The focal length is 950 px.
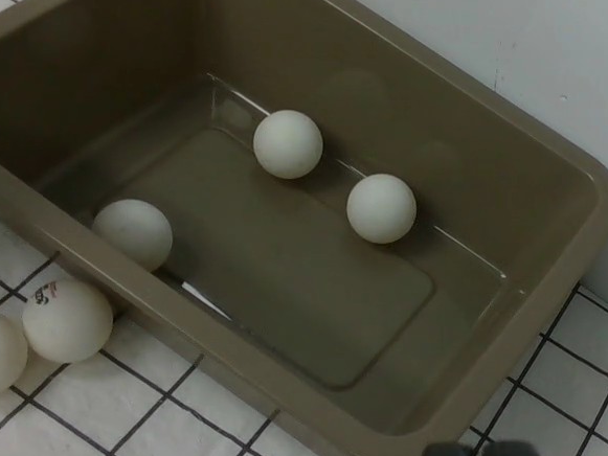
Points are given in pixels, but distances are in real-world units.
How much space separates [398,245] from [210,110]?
0.479ft

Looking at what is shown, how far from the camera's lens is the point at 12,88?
51.2 cm

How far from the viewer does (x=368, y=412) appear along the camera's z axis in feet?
1.598

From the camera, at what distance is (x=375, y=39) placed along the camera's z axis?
53.2 centimetres

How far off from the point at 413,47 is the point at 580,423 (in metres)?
0.227

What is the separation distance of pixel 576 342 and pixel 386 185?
14.4 centimetres

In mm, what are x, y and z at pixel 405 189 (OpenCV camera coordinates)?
(58, -22, 542)

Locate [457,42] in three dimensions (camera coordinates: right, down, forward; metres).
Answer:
(0.085, -0.104, 0.527)

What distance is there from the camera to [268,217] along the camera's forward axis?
1.835 ft

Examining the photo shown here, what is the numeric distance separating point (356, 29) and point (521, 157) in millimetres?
117

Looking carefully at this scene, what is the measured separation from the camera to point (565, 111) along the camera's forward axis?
1.649 ft

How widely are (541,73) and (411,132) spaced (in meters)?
0.087

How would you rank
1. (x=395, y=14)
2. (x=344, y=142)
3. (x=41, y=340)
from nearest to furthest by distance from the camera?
(x=41, y=340), (x=395, y=14), (x=344, y=142)

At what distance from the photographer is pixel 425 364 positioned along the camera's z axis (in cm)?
51.1

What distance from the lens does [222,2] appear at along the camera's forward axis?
0.587m

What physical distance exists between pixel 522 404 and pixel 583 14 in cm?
20.9

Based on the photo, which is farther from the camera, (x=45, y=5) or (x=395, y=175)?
(x=395, y=175)

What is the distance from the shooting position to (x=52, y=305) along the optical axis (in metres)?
0.462

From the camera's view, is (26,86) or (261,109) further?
(261,109)

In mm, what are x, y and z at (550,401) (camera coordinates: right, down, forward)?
(135, 96, 509)

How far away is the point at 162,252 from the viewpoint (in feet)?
1.660

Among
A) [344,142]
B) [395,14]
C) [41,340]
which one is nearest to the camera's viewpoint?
[41,340]

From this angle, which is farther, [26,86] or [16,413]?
[26,86]
